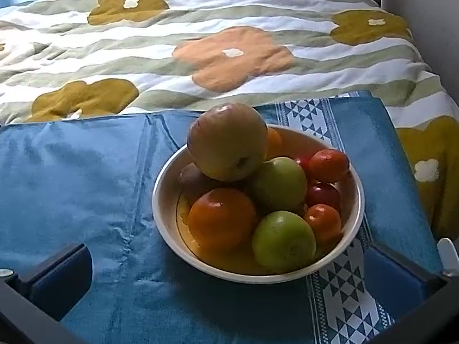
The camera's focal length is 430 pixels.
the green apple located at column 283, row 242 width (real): 5.3 centimetres
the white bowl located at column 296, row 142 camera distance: 46.2 centimetres
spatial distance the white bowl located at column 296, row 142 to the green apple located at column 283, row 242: 15.1 centimetres
